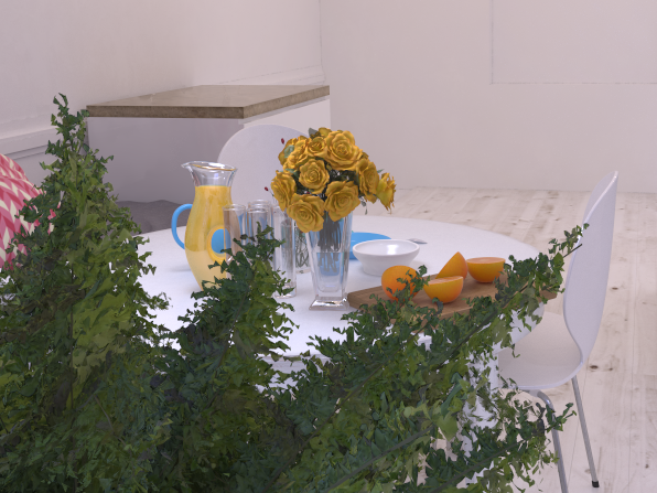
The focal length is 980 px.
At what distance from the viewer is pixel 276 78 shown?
584 centimetres

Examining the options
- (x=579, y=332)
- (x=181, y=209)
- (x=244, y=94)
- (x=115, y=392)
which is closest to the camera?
(x=115, y=392)

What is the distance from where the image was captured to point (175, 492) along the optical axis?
1.47ft

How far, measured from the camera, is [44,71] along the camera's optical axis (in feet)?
12.0

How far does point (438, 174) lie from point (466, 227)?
13.4ft

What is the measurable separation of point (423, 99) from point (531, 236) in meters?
1.71

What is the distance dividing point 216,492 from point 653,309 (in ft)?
11.9

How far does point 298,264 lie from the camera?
2.13 meters

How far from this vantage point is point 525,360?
7.03 feet

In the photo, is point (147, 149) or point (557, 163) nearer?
point (147, 149)

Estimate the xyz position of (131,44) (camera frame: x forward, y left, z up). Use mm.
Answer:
(4236, 844, 869)

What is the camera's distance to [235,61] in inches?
208

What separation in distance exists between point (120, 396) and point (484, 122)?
6152 millimetres

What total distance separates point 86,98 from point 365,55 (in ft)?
9.66

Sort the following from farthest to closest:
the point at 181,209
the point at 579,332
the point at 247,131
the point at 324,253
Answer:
the point at 247,131 → the point at 181,209 → the point at 579,332 → the point at 324,253

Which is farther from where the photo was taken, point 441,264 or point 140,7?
point 140,7

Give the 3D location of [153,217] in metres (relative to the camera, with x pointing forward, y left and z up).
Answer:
(3.49, 0.61, 0.10)

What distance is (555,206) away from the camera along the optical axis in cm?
584

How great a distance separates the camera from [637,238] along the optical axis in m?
4.98

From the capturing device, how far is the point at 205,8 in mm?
4897

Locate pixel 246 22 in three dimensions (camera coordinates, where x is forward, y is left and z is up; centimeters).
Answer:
(539, 45, 124)

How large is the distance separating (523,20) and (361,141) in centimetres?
136

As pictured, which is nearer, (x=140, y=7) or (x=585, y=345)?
(x=585, y=345)
